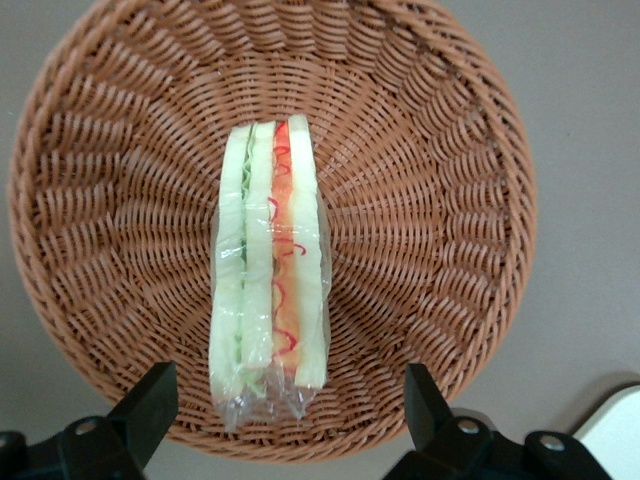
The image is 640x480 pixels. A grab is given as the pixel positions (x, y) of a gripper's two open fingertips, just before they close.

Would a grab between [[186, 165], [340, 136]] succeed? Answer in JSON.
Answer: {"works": false, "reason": "off_balance"}

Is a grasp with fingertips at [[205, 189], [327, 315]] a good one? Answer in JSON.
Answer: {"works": false, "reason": "finger_hits_object"}

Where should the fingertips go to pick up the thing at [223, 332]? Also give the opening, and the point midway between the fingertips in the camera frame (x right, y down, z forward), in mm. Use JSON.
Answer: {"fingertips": [[183, 267], [355, 240]], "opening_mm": 83, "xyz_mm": [-26, 4, 184]}

